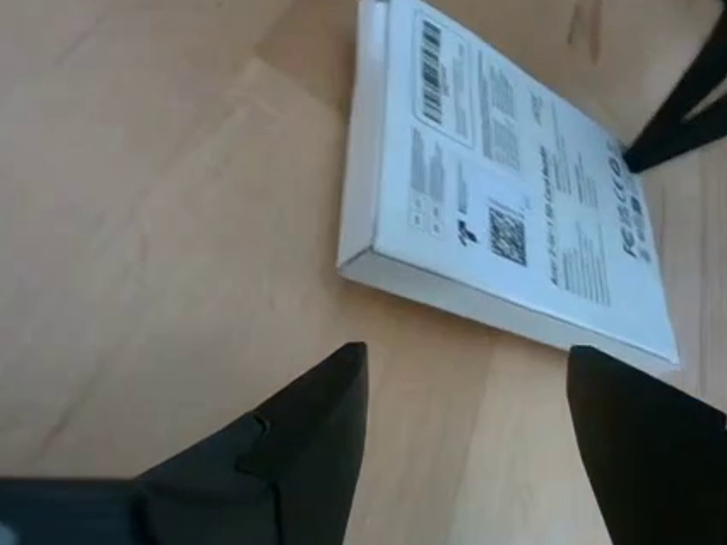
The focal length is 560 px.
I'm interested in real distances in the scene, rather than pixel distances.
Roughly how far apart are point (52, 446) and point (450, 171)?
0.104 meters

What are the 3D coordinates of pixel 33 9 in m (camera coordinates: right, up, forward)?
(-0.069, 0.056, 0.121)

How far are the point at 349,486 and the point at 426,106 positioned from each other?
9.9 centimetres

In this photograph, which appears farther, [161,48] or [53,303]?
[161,48]

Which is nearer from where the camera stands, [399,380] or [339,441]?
[339,441]

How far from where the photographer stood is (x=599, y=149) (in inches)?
7.57

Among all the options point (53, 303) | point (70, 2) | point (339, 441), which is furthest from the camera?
point (70, 2)

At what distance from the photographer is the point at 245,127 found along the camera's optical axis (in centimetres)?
13.7

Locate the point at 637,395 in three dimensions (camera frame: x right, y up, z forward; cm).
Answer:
(4.0, -1.8, 7.8)

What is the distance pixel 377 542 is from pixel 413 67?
0.387 feet

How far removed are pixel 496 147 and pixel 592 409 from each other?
8.9 cm

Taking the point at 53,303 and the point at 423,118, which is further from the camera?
the point at 423,118

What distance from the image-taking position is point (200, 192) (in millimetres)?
125

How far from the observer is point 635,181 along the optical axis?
20.0 centimetres

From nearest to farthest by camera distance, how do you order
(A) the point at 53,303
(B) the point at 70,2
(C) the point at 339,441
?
(C) the point at 339,441, (A) the point at 53,303, (B) the point at 70,2

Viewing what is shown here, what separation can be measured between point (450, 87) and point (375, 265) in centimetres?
6.3

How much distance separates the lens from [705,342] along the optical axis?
211 mm

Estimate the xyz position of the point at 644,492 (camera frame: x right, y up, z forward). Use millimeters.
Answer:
(39, -31, 74)

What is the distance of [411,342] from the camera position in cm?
14.0

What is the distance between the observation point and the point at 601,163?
190 mm

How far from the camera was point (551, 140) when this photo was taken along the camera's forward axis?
0.175m

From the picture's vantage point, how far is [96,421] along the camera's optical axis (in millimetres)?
101

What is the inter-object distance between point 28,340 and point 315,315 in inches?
2.19
